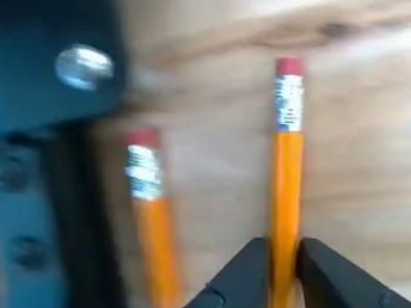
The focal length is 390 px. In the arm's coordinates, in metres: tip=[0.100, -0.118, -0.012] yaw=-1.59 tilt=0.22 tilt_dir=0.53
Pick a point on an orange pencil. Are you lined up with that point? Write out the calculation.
Orange pencil: at (286, 199)
Where the gripper would land: (290, 255)
Offset right in the image ≈ -0.001 m
Offset up in the image ≈ 0.016 m
Image right, in the arm's axes = (cos(yaw), sin(yaw)) = (cos(-1.59), sin(-1.59)) = (-0.019, -1.000)
Image up, in the arm's axes = (-sin(yaw), cos(yaw)) = (1.000, -0.019)
Move = offset right × image right + offset up × image up = -0.001 × (-0.019, -1.000) + 0.016 × (1.000, -0.019) = (0.016, 0.001) m
Target = tip + move = (0.100, -0.118) + (0.016, 0.001) = (0.116, -0.117) m
Length of the move = √(0.016² + 0.001²) = 0.016 m
Lined up (within 0.02 m)? 0.016 < 0.02, so yes
